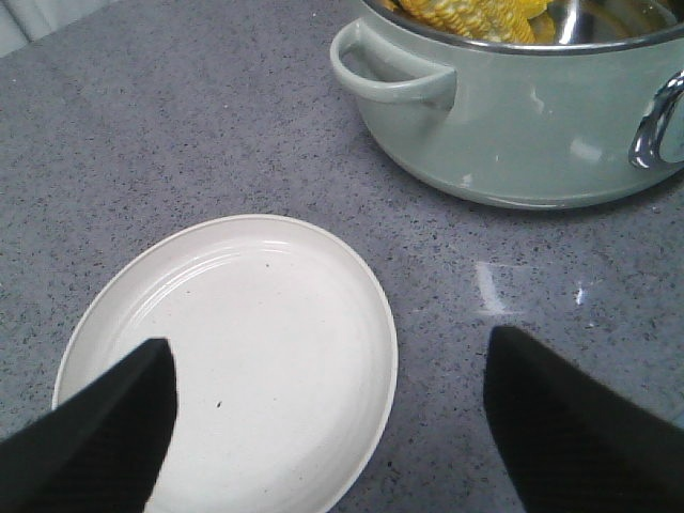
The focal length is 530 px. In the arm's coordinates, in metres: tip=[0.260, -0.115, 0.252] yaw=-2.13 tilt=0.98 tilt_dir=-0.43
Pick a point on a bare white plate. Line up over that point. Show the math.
Bare white plate: at (268, 278)
Going straight down, the gripper lands at: (386, 491)
Offset right in the picture ≈ -0.069 m
Offset up in the picture ≈ 0.125 m
Picture right, in the arm's axes = (cos(yaw), sin(yaw)) = (cos(-2.13), sin(-2.13)) = (-0.531, -0.848)
Picture up, in the arm's axes = (-sin(yaw), cos(yaw)) = (0.848, -0.531)
Move = offset right × picture right + offset up × picture up = -0.069 × (-0.531, -0.848) + 0.125 × (0.848, -0.531) = (0.143, -0.008) m
Target = tip + move = (0.260, -0.115) + (0.143, -0.008) = (0.403, -0.123) m
Distance to move = √(0.143² + (-0.008)²) = 0.143 m
Already lined up (within 0.02 m)? 0.143 ≥ 0.02, so no
